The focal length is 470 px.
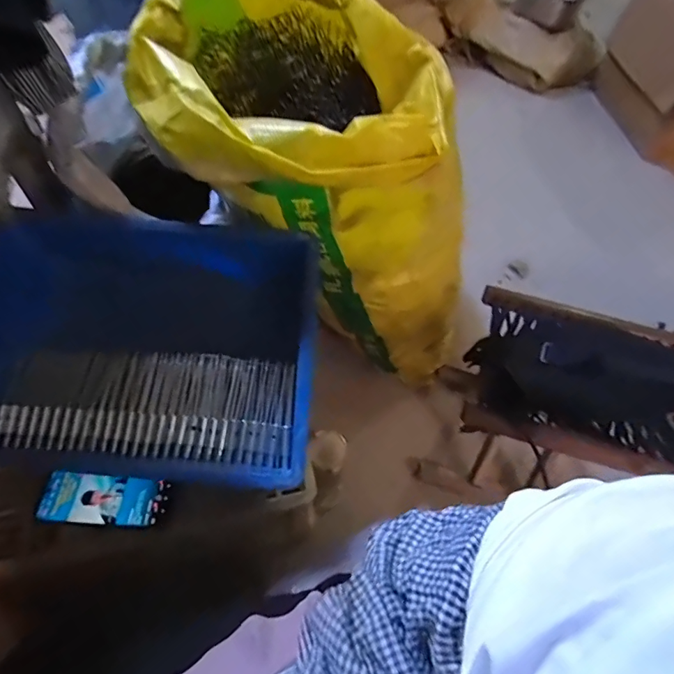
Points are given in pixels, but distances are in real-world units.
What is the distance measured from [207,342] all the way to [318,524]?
0.400 m

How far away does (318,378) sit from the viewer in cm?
95.8

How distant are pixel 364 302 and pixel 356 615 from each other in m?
0.513

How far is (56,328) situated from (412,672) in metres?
0.567

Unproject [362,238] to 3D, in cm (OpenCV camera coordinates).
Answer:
(3.1, -12.0, 57.0)

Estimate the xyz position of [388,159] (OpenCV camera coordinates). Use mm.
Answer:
(50, -171, 451)

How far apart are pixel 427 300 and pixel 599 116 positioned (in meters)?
1.364

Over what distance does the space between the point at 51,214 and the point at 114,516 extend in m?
0.394

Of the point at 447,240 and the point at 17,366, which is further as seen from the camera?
the point at 447,240

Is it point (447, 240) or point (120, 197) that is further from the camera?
point (447, 240)

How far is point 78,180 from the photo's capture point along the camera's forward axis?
1.922 ft

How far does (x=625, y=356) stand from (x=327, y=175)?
457 mm

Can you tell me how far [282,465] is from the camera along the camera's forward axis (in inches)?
22.11

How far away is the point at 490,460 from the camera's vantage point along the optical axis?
91.2 centimetres

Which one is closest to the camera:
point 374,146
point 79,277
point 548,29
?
point 374,146

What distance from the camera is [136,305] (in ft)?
2.161

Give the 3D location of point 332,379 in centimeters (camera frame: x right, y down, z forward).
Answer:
(-1.0, 8.8, 95.8)

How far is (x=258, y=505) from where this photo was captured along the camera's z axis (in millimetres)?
613

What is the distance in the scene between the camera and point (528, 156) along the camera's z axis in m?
1.826

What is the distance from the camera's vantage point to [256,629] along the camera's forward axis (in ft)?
1.332

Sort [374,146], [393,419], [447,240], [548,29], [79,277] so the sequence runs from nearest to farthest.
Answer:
[374,146] → [79,277] → [447,240] → [393,419] → [548,29]

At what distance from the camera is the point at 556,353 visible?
2.097ft
